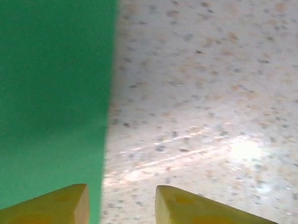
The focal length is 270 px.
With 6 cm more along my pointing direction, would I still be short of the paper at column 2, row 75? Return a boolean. False
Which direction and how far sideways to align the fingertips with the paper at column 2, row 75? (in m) Left 0.054 m.
